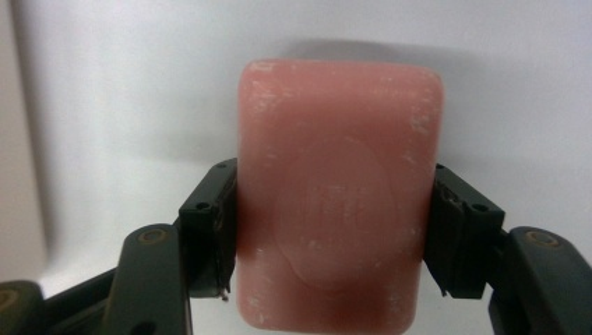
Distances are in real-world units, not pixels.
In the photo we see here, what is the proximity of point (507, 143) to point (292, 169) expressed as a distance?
0.08m

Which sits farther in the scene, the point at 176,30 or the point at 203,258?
the point at 176,30

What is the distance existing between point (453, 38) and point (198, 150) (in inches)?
3.66

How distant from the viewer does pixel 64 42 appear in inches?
4.07

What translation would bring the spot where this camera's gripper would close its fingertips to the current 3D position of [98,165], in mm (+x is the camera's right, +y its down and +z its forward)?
(-83, -7, 1)

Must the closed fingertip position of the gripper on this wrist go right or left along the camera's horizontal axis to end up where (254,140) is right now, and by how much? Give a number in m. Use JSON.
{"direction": "left", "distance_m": 0.018}

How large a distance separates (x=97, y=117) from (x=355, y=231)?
9.9cm

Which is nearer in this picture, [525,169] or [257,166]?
[257,166]

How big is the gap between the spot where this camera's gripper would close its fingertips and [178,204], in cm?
5.4

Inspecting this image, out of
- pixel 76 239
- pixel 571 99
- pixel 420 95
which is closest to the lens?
pixel 420 95

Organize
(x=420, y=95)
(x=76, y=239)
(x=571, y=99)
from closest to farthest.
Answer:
(x=420, y=95) < (x=571, y=99) < (x=76, y=239)

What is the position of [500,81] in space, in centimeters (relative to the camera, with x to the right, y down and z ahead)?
(6.7, -2.8, 9.8)

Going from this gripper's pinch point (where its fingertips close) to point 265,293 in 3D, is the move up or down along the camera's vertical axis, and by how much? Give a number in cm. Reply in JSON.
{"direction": "down", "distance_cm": 2.4}

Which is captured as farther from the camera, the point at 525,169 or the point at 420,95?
the point at 525,169

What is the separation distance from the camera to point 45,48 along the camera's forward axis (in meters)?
0.10

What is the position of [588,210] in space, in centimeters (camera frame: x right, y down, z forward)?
(10.3, 1.5, 10.6)

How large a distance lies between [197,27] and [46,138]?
0.07 m

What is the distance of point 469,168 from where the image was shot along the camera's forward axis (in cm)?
10.5

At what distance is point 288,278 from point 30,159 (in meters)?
0.10

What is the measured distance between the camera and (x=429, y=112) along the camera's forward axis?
0.209ft

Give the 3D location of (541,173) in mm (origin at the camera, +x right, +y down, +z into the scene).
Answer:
(85, 2, 104)

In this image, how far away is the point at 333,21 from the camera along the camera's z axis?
0.320 feet

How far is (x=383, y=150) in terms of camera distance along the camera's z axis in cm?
6.5

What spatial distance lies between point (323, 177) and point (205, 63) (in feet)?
0.21

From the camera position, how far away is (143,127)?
10.9 cm

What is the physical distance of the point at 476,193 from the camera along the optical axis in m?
0.07

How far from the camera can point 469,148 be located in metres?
0.10
